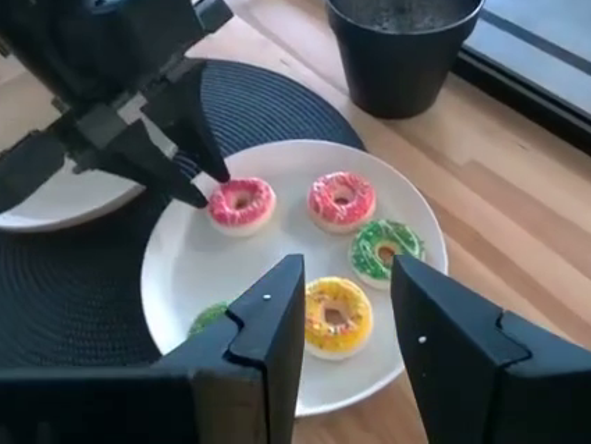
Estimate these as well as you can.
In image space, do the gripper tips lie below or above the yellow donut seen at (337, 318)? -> In the picture, the gripper tips are above the yellow donut seen at (337, 318).
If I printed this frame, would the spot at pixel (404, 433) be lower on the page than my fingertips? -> Yes.
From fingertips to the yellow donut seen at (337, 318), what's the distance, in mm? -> From the fingertips, the distance to the yellow donut seen at (337, 318) comes to 169 millimetres.
